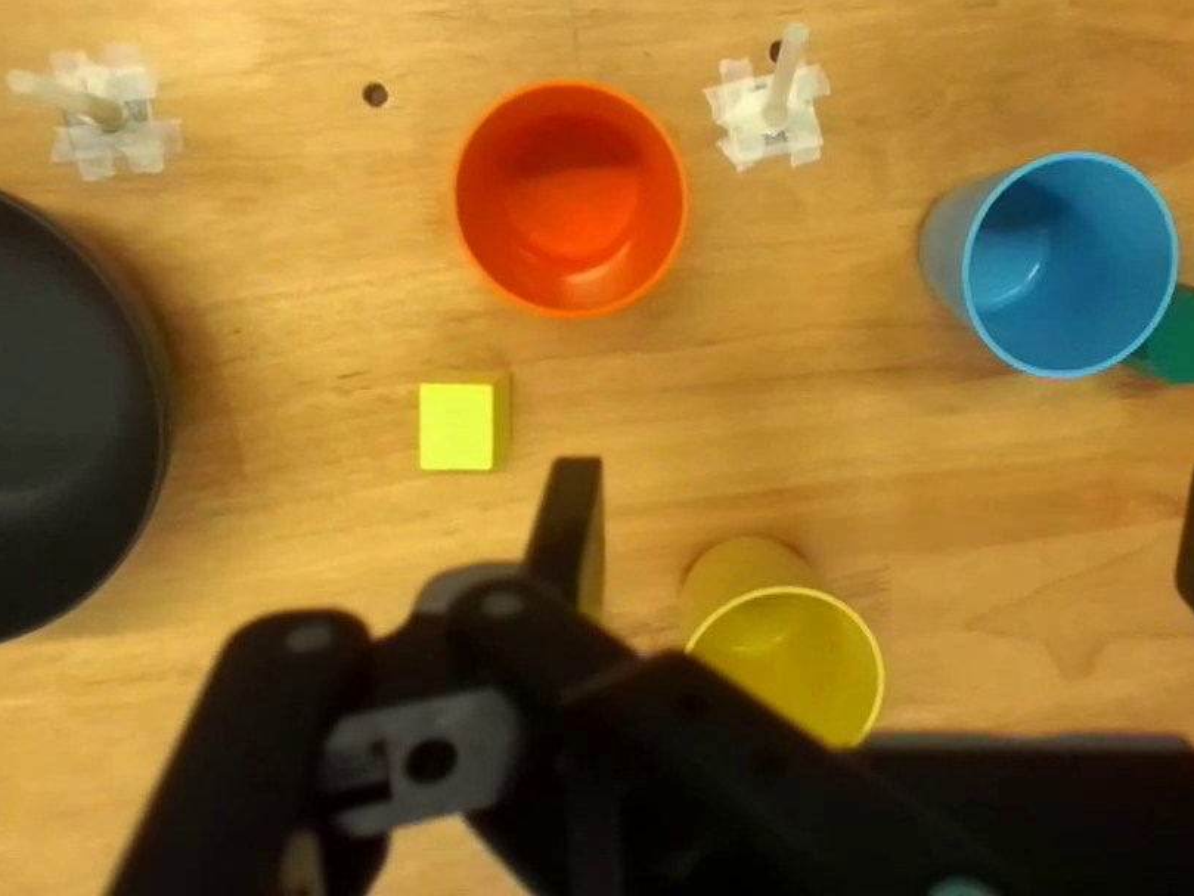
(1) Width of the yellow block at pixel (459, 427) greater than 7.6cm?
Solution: No.
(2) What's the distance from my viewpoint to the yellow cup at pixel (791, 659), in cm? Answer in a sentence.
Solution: The camera sees the yellow cup at pixel (791, 659) at a depth of 46.1cm.
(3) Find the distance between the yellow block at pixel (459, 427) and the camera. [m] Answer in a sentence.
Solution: The yellow block at pixel (459, 427) appears at a camera distance of 0.421m.
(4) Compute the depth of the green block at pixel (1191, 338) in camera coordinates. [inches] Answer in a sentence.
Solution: The distance between the lens and the green block at pixel (1191, 338) is 17.1in.
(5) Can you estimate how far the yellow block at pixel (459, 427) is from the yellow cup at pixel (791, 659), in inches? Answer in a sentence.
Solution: The yellow cup at pixel (791, 659) and the yellow block at pixel (459, 427) sit about 6.8in from each other.
